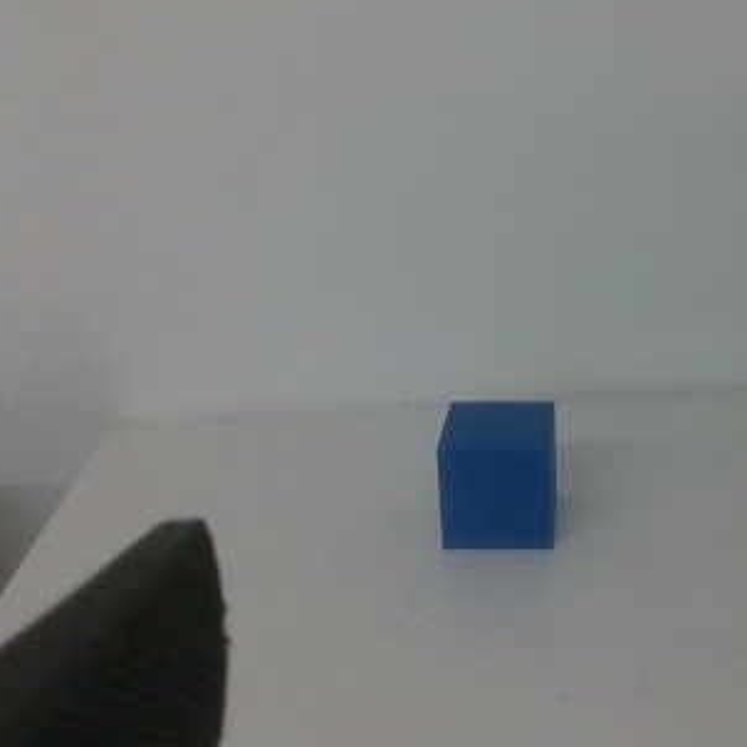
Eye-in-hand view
| breadth of the blue cube | 2 in |
| camera depth of the blue cube | 20 in |
